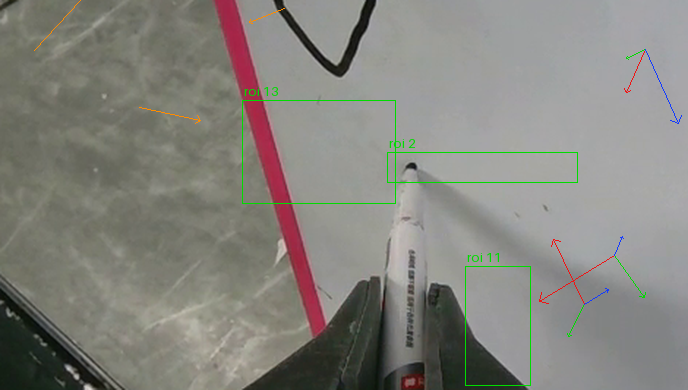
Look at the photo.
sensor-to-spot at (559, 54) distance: 0.167 m
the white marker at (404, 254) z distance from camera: 0.149 m
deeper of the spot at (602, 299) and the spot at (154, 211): The spot at (154, 211)
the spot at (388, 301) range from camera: 0.135 m
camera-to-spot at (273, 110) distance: 0.196 m
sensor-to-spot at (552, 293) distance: 0.196 m
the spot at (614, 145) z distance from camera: 0.172 m
